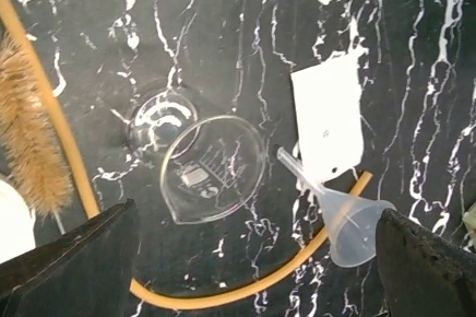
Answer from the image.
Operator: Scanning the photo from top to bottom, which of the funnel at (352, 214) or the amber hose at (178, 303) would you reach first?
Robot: the funnel
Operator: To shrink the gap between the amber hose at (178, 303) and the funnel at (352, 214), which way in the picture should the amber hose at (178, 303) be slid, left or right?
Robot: right
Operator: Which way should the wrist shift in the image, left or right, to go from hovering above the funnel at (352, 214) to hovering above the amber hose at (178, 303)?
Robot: left
